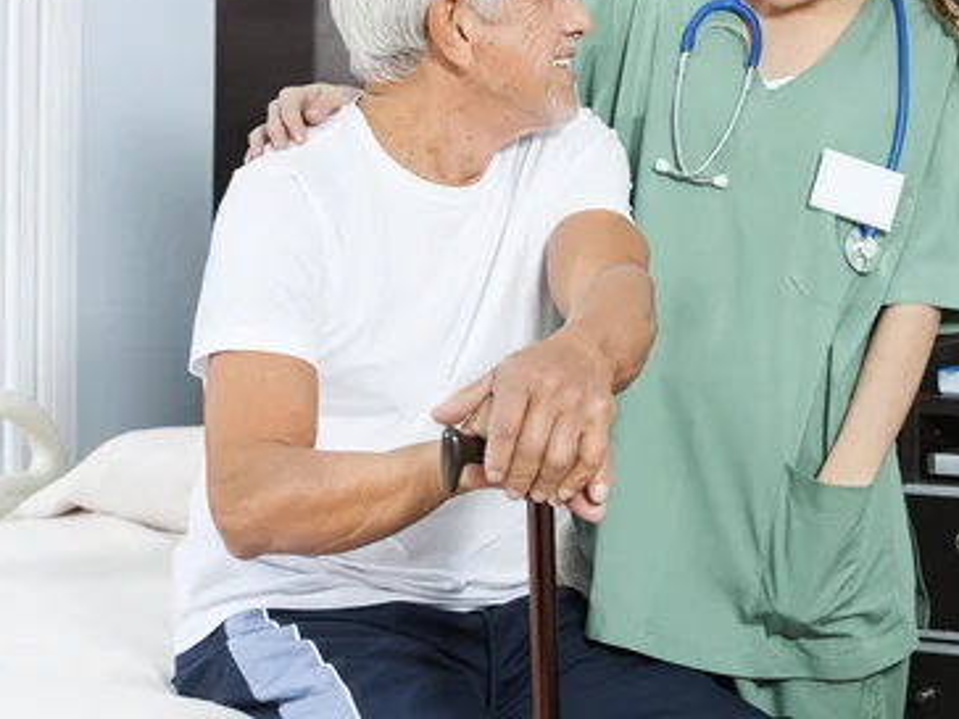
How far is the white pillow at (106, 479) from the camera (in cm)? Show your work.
Edges: (16, 507), (188, 521)
True size ≈ 22.1 cm
Apparent size = √((188 − 16)² + (521 − 507)²) = 173 px
Focal length ≈ 2020 px
Depth = focal length × true size / apparent size = 2020 × 22.1 / 173 = 258.0 cm
